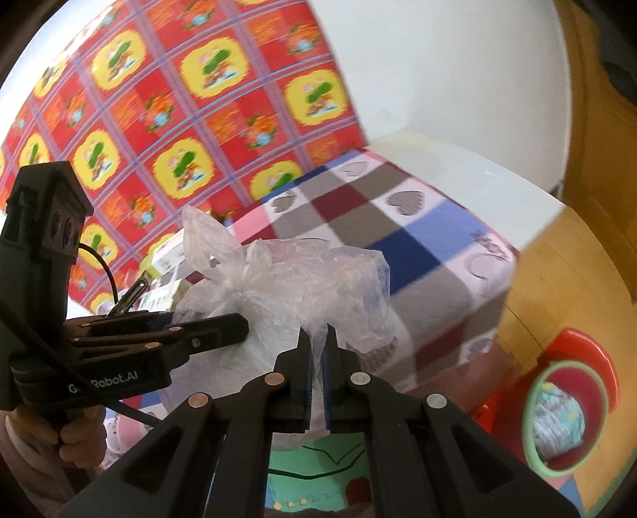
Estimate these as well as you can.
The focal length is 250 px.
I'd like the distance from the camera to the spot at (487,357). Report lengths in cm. Approximately 73.0 centimeters.
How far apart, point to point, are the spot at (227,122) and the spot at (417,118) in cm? Approximately 42.8 centimeters.
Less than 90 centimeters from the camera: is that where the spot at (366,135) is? Yes.
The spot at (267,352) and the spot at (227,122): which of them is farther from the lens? The spot at (227,122).
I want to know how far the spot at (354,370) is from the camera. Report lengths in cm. Approximately 8.7 centimeters.
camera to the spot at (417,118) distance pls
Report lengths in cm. Approximately 47.5 centimeters.
